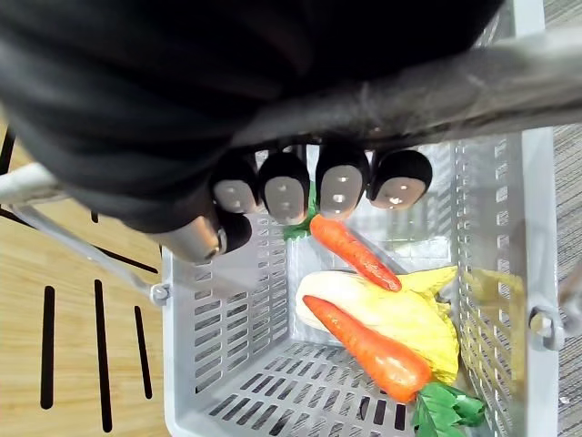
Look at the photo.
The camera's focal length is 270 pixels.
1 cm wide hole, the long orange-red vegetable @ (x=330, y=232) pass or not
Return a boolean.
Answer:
false
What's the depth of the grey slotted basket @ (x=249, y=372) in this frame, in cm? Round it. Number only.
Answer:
29
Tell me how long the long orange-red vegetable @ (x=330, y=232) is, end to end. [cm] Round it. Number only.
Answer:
13
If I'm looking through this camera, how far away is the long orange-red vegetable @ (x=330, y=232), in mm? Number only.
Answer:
340
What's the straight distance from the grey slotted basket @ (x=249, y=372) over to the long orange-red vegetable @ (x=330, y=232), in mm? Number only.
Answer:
182
